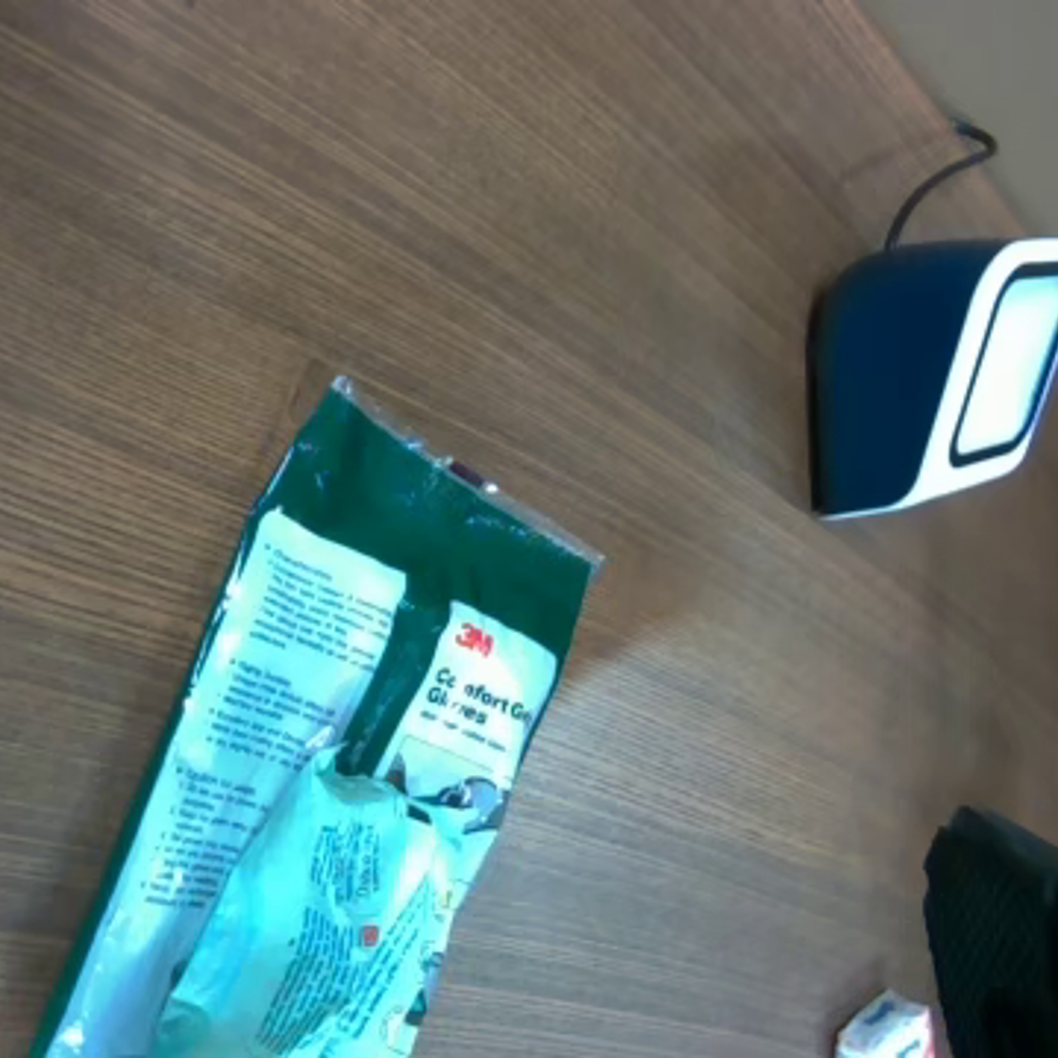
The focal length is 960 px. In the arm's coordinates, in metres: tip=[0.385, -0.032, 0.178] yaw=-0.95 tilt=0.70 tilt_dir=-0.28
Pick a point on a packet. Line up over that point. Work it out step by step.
Packet: pixel (392, 618)
Going straight down, the gripper lands at: (30, 627)
Error right in the image ≈ 0.106 m
Error up in the image ≈ -0.003 m
Image right, in the arm's axes = (cos(yaw), sin(yaw)) = (cos(-0.95), sin(-0.95)) = (0.582, -0.813)
Image up, in the arm's axes = (-sin(yaw), cos(yaw)) = (0.813, 0.582)
Move = error right * image right + error up * image up = 0.106 * (0.582, -0.813) + (-0.003) * (0.813, 0.582) = (0.059, -0.088) m
Goal = tip + move = (0.385, -0.032) + (0.059, -0.088) = (0.444, -0.120) m
Distance to move = sqrt(0.059^2 + (-0.088)^2) = 0.106 m
Lined up before moving (within 0.02 m)? 0.106 >= 0.02, so no
